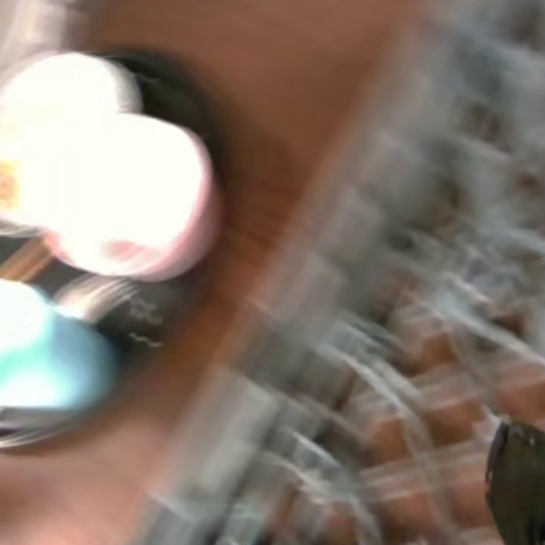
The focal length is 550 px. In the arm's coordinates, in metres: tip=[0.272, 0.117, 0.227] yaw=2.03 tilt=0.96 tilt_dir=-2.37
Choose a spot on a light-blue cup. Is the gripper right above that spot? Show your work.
Light-blue cup: pixel (24, 359)
Spot straight below the gripper: (415, 500)
Error right in the picture ≈ -0.197 m
Error up in the picture ≈ 0.073 m
Picture right, in the arm's axes = (cos(yaw), sin(yaw)) = (cos(2.03), sin(2.03)) = (-0.443, 0.896)
Picture up, in the arm's axes = (-sin(yaw), cos(yaw)) = (-0.896, -0.443)
Move = error right × picture right + error up × picture up = -0.197 × (-0.443, 0.896) + 0.073 × (-0.896, -0.443) = (0.022, -0.209) m
Target = tip + move = (0.272, 0.117) + (0.022, -0.209) = (0.294, -0.092) m
Distance to move = √(0.022² + (-0.209)²) = 0.210 m
Lined up (within 0.02 m)? 0.210 ≥ 0.02, so no
